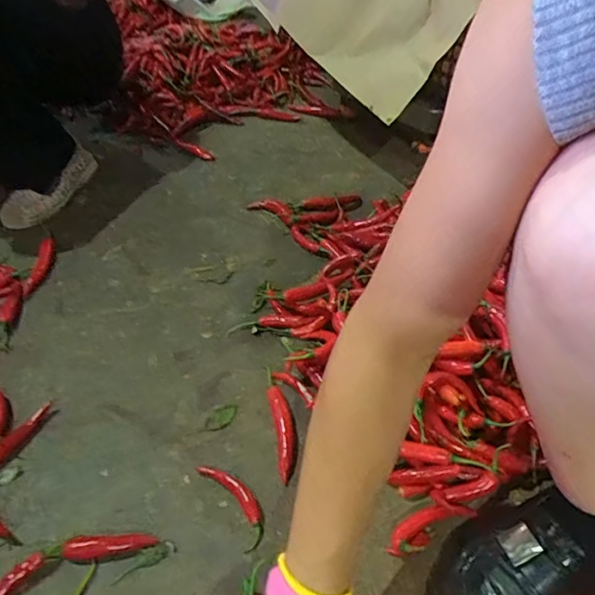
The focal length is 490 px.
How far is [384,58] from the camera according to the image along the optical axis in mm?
905

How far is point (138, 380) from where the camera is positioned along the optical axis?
665 mm

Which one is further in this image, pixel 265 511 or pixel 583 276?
pixel 265 511

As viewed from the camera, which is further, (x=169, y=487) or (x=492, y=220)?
(x=169, y=487)

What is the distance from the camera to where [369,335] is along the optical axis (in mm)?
333

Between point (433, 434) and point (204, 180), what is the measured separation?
2.319ft

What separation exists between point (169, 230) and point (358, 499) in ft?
2.178

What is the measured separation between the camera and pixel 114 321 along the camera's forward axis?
0.740m

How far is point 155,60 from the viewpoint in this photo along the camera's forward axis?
128.1 centimetres

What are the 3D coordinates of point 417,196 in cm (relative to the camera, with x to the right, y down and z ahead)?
(7.5, -6.3, 30.6)

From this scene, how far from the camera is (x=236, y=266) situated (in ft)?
2.744

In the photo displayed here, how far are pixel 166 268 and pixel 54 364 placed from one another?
23.5 cm

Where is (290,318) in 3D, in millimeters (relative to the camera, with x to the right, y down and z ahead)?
(-11, 31, 719)

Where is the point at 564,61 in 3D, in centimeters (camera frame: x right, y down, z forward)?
(10.5, -9.3, 19.4)

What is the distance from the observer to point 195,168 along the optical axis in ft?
3.467

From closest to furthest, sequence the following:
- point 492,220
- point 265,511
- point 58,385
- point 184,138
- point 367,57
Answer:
point 492,220 < point 265,511 < point 58,385 < point 367,57 < point 184,138

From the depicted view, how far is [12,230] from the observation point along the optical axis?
0.914 m

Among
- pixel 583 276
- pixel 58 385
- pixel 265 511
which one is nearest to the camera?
pixel 583 276

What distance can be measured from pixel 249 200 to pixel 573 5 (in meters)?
0.822

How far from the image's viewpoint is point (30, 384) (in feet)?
2.142

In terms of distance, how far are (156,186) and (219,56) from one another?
1.706 feet

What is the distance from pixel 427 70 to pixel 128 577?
2.839 feet

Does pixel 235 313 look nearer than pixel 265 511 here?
No
